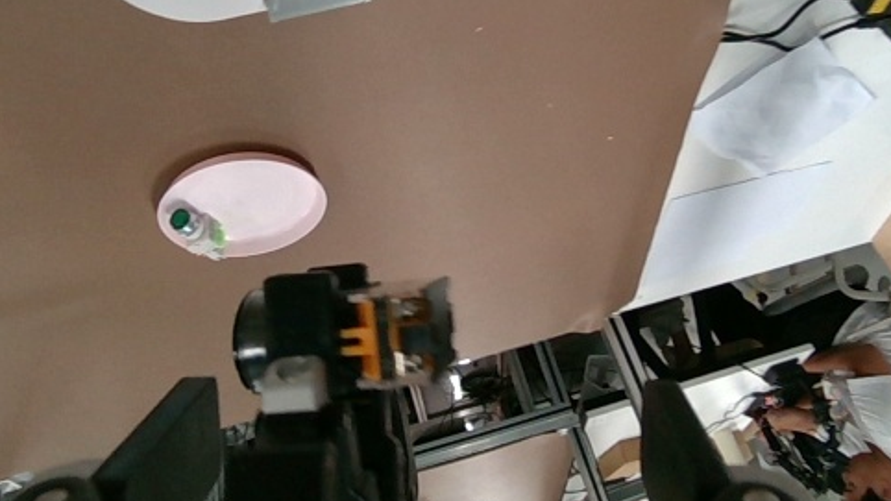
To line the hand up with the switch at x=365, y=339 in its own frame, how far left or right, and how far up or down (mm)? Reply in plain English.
Go 35 millimetres to the left and 26 millimetres down.

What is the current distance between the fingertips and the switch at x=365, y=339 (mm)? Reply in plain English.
About 131 millimetres.

